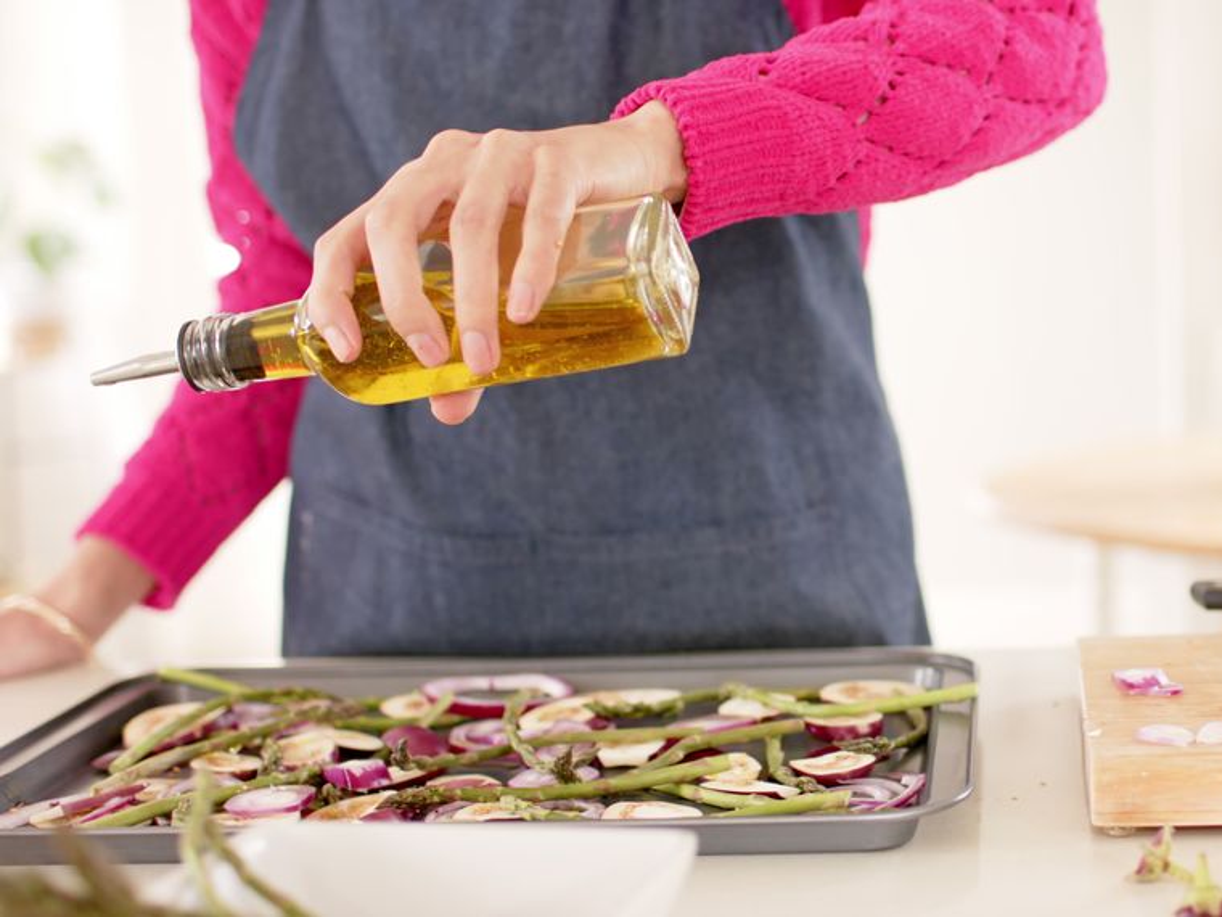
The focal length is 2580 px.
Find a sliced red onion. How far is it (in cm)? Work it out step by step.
Location: (494, 682)
Endpoints: (422, 695), (571, 686)
Span in pixels = √((571 - 422)² + (695 - 686)²) = 149 px
True span ≈ 7.1 cm
Depth = focal length × true span / span in pixels = 2580 × 7.1 / 149 = 122.9 cm
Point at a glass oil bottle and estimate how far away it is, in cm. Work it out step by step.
Location: (565, 337)
Endpoints: (95, 385), (695, 275)
Span in pixels = √((695 - 95)² + (385 - 275)²) = 610 px
True span ≈ 24.3 cm
Depth = focal length × true span / span in pixels = 2580 × 24.3 / 610 = 102.8 cm
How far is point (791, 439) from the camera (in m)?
1.361
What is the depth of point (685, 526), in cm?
136.0
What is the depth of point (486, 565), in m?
1.378
